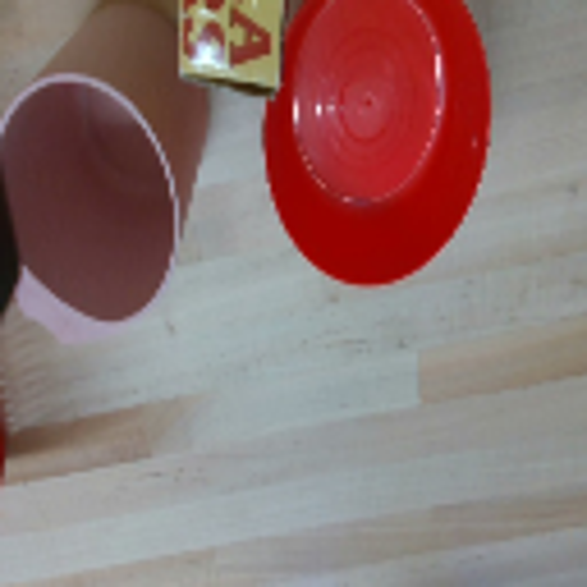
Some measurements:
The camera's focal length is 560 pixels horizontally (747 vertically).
Which sits in front relative to the camera, the pink cup seen at (94, 208) or the spot at pixel (112, 561)?
pink cup seen at (94, 208)
Can you tell how far the spot at pixel (259, 309) is from the camera? (in centimeters) Round it. Leave out the unit.
39
Measured from the camera, is the spot at pixel (309, 57) farther than the spot at pixel (428, 378)? Answer yes or no.
No.
For the spot at pixel (465, 410) and the red bowl seen at (378, 139), which is farther from the camera?
spot at pixel (465, 410)
Give the 3D distance separating the spot at pixel (465, 410) and the pink cup seen at (94, 208). (in centimeters) Round it. Leave out the unit.
27
Need depth of the spot at pixel (139, 199) from the camera. (in centimeters) Round it. Leave out the unit.
36
How far from the red bowl seen at (378, 139) is the spot at pixel (309, 57)? (in centimeters) Round it. Leave out the unit.
6
